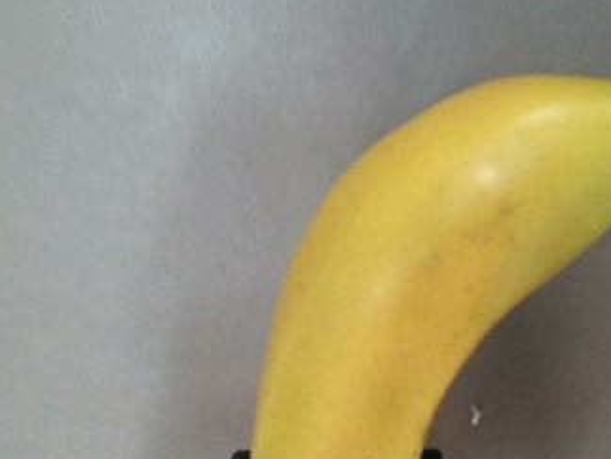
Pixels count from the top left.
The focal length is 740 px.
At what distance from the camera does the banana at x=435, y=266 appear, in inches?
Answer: ~4.6 inches
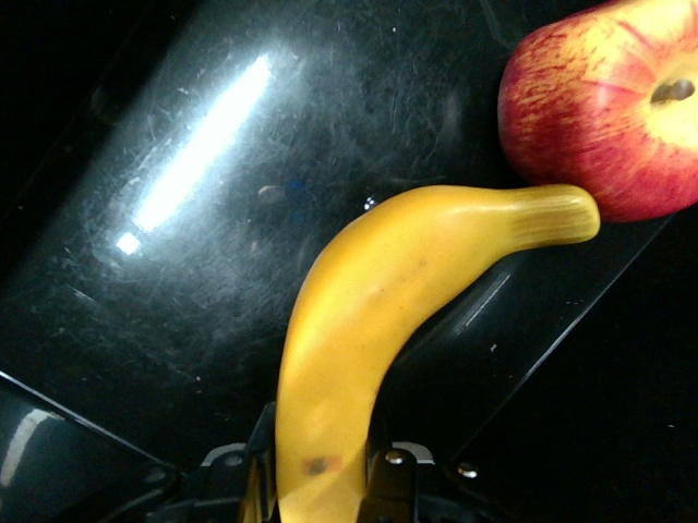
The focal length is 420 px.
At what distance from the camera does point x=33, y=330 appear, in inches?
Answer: ~6.8 inches
